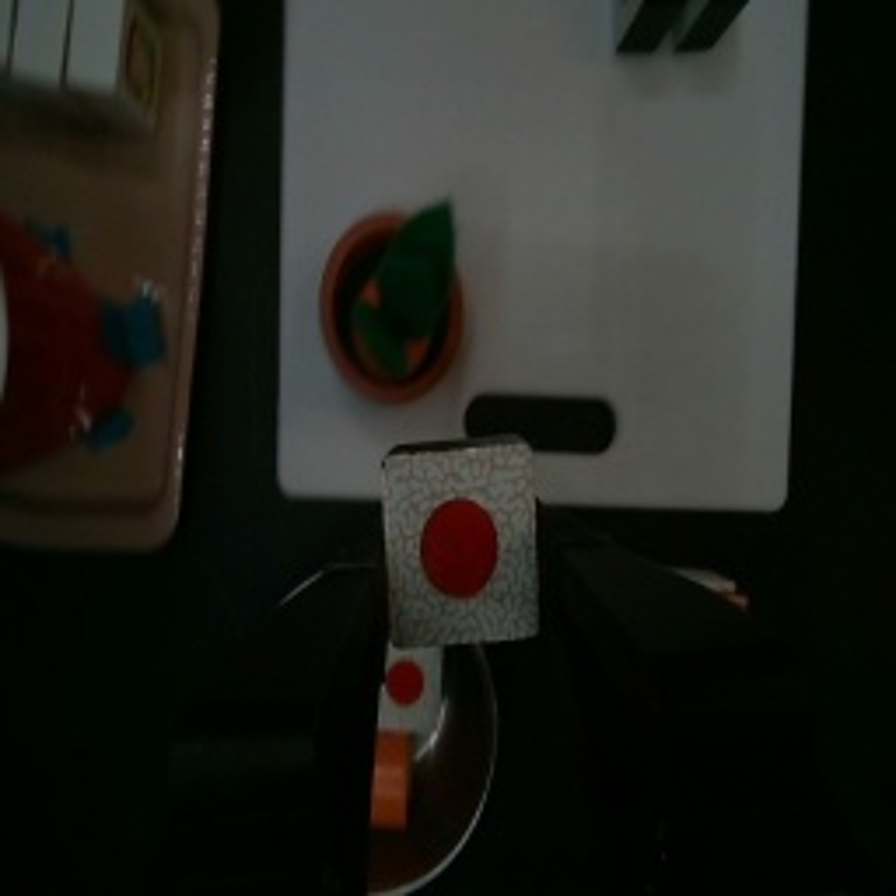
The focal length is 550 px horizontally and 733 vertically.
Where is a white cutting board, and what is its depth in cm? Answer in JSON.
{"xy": [628, 225], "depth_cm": 28.4}
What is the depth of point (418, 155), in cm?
27.7
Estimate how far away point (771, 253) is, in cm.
28.8
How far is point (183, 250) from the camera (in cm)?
27.2
